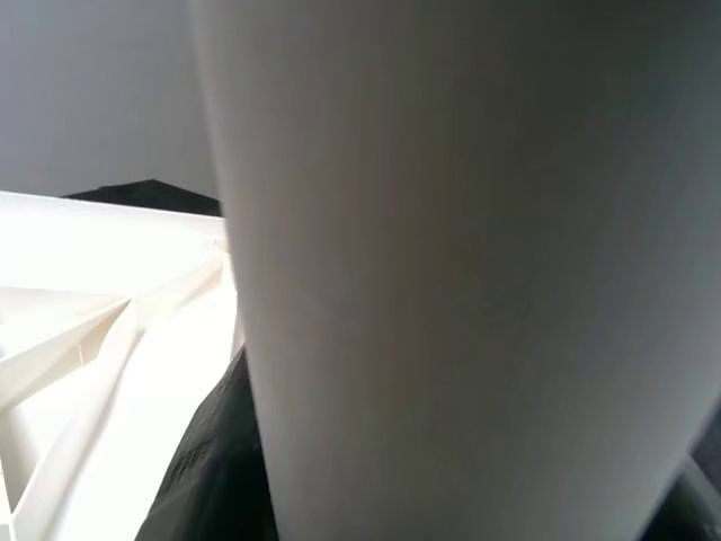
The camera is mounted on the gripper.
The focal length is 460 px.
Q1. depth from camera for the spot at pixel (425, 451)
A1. It's about 0.065 m away.

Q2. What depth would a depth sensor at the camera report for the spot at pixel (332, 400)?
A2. 0.064 m from the camera.

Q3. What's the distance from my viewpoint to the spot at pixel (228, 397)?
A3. 0.072 m from the camera.

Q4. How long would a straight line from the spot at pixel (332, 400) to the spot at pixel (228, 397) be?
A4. It comes to 0.019 m.

